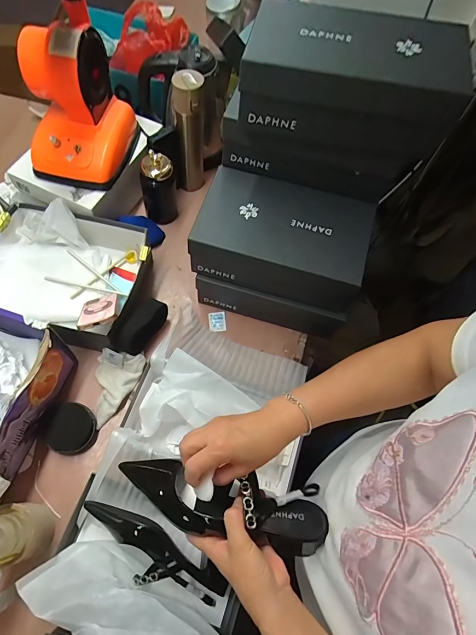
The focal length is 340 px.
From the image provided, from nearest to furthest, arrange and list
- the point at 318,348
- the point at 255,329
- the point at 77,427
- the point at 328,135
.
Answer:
the point at 328,135 < the point at 77,427 < the point at 255,329 < the point at 318,348

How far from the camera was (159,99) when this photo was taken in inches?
35.08

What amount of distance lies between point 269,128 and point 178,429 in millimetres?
517

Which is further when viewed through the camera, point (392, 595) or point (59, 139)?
point (59, 139)

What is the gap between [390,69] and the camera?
0.576m

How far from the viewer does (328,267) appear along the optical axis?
1.930 feet

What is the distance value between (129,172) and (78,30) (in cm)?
23.2

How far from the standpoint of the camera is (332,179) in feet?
2.143

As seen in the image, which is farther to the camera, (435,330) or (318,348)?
(318,348)

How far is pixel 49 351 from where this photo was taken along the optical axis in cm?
55.3

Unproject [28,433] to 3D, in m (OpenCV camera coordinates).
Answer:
(-0.381, 0.213, 0.565)

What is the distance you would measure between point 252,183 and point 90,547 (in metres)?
0.682

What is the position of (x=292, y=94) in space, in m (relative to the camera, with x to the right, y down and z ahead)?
(0.071, -0.298, 0.519)

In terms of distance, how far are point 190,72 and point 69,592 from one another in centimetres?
94.3

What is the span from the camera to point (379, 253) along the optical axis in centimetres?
95.7

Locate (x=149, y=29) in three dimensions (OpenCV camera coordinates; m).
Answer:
(-0.214, -0.664, 0.874)

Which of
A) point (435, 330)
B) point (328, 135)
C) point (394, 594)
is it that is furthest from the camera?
point (328, 135)

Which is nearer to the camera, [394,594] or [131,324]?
[394,594]

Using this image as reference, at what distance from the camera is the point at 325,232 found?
2.059ft

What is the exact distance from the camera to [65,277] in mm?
716

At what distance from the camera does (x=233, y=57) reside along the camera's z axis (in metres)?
0.779

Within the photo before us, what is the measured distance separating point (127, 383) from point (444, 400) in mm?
528

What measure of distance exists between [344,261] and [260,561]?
46.2cm
